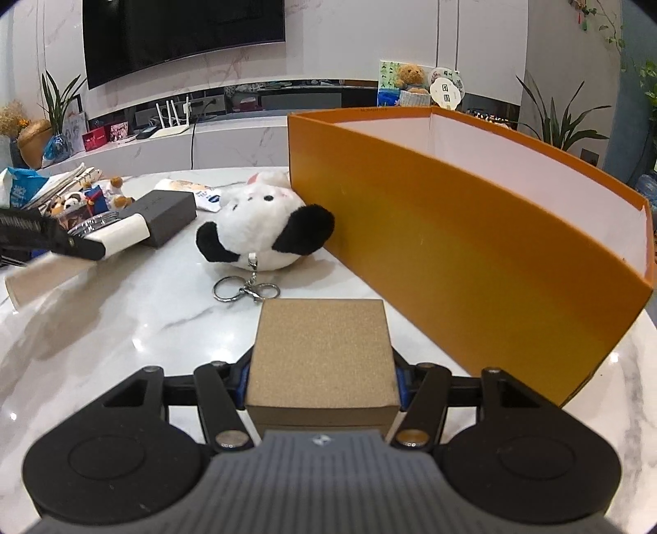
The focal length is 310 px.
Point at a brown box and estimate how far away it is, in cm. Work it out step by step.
Location: (322, 366)
Opposite edges: (250, 367), (393, 365)
Size in pixels = √((393 - 250)² + (367 - 365)²) = 143 px
Actual size ≈ 5.1 cm
Distance = focal length · actual size / size in pixels = 310 · 5.1 / 143 = 11.1 cm
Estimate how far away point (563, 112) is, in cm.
112.0
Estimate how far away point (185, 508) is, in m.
0.038
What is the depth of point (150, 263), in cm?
27.4
